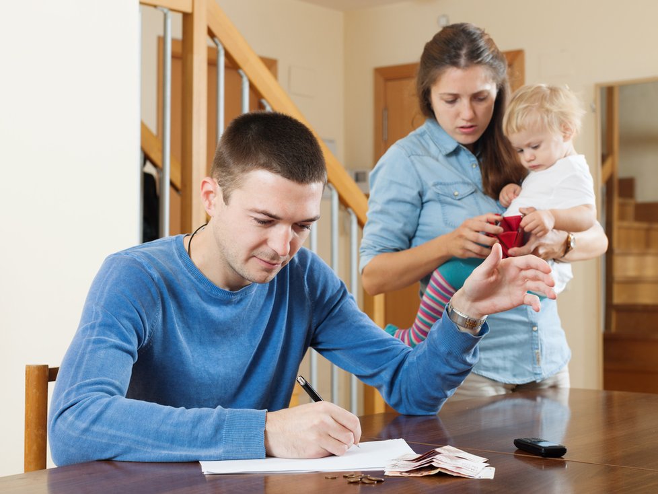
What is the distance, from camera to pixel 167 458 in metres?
1.13

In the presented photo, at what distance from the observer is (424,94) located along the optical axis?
202 cm

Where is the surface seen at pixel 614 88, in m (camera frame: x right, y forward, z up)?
(1.49, 4.34, 0.82)

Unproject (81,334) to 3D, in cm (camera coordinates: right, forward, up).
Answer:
(-36, 122, -13)

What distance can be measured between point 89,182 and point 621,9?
3168 mm

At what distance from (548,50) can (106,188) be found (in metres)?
3.07

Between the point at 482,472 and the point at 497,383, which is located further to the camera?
the point at 497,383

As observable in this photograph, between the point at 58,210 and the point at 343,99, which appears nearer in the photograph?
the point at 58,210

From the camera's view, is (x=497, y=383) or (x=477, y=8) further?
(x=477, y=8)

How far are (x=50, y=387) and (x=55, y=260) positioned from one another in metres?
0.33

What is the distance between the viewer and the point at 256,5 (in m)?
4.94

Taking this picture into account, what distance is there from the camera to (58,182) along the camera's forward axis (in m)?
2.22

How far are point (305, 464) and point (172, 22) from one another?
3.84 metres

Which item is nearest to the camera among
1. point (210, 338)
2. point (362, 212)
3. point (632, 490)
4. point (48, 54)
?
point (632, 490)

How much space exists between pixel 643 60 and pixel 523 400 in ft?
10.2

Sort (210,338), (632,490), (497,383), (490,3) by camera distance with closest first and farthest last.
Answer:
(632,490) < (210,338) < (497,383) < (490,3)

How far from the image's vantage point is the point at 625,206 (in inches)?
168

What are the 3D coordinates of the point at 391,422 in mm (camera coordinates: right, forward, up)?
(112, 1499, -315)

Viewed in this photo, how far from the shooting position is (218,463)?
112 cm

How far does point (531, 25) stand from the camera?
4680 millimetres

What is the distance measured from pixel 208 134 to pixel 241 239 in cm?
351

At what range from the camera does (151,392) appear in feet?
4.45

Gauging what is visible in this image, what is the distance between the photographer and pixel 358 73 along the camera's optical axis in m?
5.45
